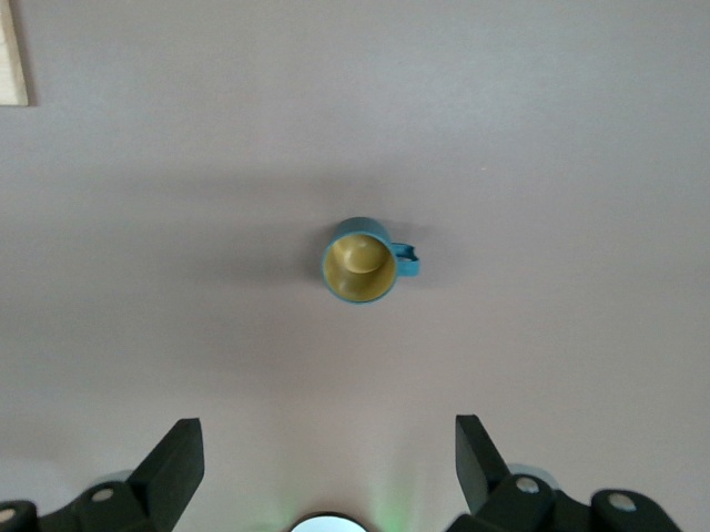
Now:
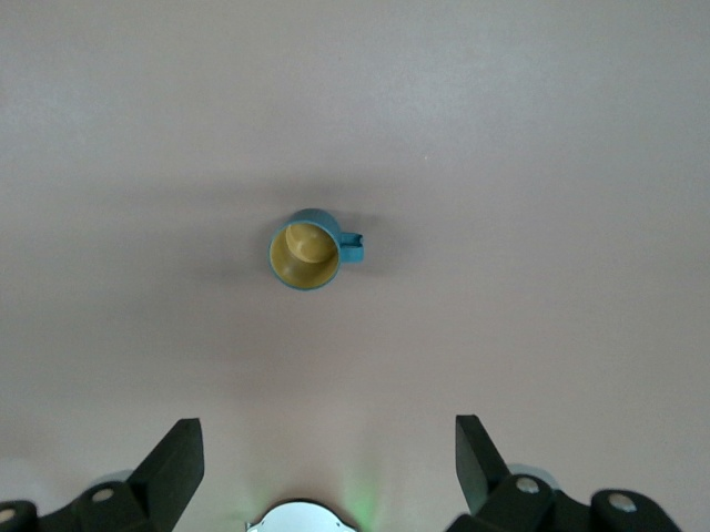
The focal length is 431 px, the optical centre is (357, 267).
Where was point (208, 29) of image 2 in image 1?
[264, 27]
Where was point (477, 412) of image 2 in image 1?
[518, 431]
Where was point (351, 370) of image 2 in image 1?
[391, 384]
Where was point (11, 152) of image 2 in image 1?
[53, 148]
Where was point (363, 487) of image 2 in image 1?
[395, 502]
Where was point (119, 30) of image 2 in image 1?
[171, 25]
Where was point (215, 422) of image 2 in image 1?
[244, 429]
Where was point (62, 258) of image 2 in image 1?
[98, 259]
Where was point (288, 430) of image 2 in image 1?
[322, 442]
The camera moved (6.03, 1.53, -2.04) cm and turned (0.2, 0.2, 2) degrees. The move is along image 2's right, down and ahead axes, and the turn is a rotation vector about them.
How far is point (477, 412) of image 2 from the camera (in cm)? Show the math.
Match in image 1: (518, 431)
Lens distortion: small
Corrected for the turn = (518, 431) rotated by (-0.2, -0.2, -2) degrees = (522, 427)
Parallax in x = 522 - 477 = 45 px
Pixels from centre = 522 - 357 = 165 px
Depth = (focal length × move right - pixels from centre × move ahead) / parallax = (431 × 6.03 - 165 × (-2.04)) / 45 = (2598.93 - (-336.6)) / 45 = 2935.53 / 45 = 65.2 cm
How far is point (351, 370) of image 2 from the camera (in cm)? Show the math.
Match in image 1: (391, 384)
Lens distortion: small
Corrected for the turn = (391, 384) rotated by (-0.2, -0.2, -2) degrees = (394, 384)
Parallax in x = 394 - 351 = 43 px
Pixels from centre = 394 - 357 = 37 px
Depth = (focal length × move right - pixels from centre × move ahead) / parallax = (431 × 6.03 - 37 × (-2.04)) / 43 = (2598.93 - (-75.48)) / 43 = 2674.41 / 43 = 62.2 cm
